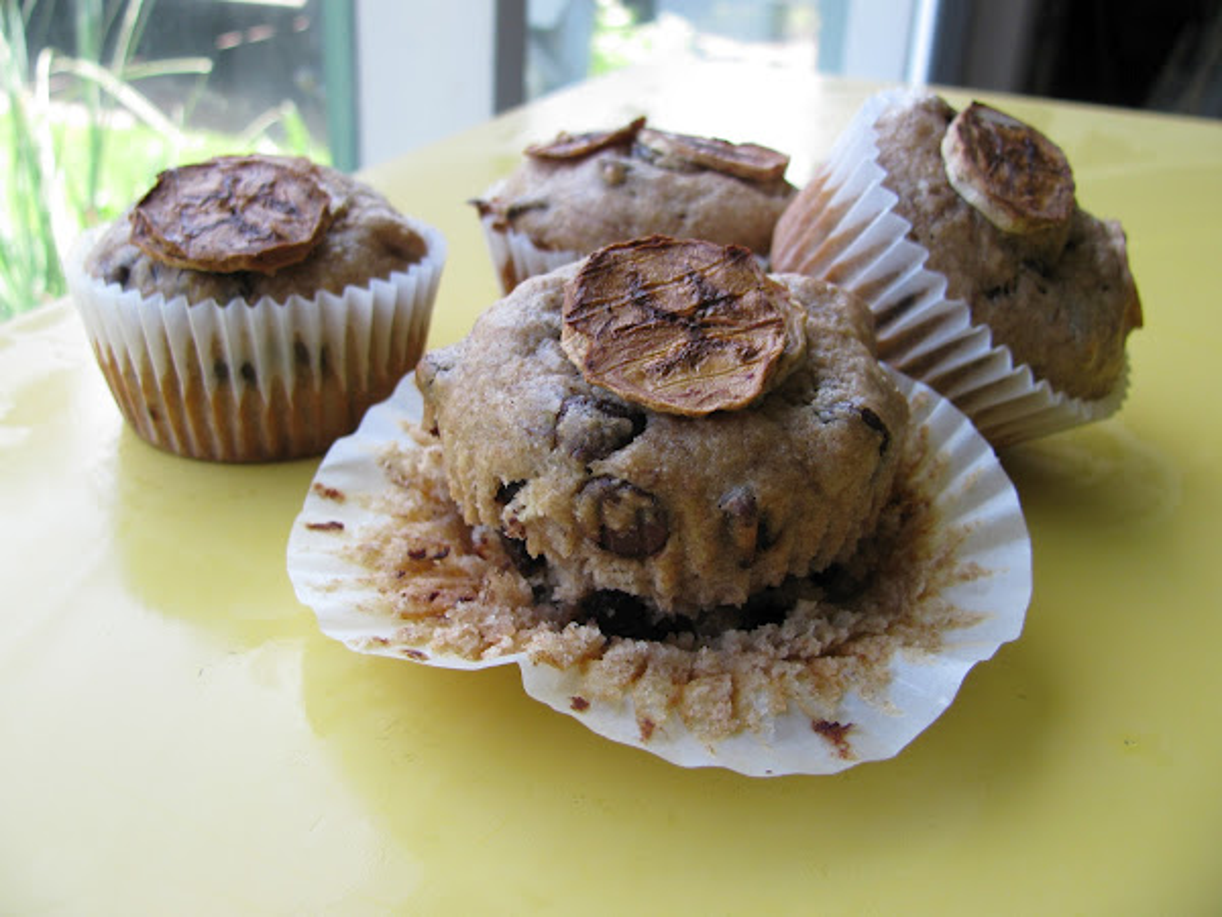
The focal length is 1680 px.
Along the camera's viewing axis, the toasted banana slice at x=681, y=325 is 10 inches out.
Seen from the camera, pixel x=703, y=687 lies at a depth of 9 inches.
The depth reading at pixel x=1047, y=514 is 12 inches.
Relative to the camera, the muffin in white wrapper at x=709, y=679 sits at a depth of 9 inches.
